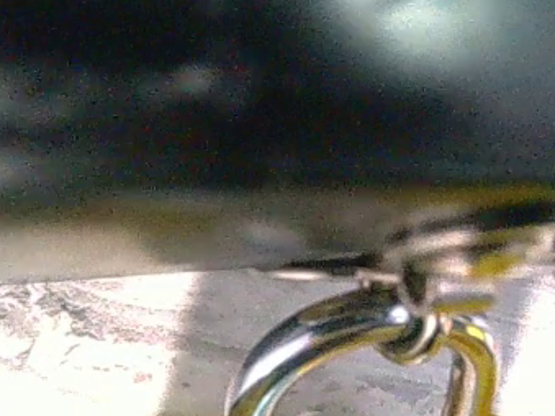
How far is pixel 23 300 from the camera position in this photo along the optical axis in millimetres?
92

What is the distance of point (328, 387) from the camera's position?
10.6 cm

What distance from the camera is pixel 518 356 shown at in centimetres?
12.0

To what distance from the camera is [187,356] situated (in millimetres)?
99

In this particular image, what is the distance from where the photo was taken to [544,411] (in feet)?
0.395

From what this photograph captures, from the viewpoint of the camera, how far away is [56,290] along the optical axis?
9.4 centimetres
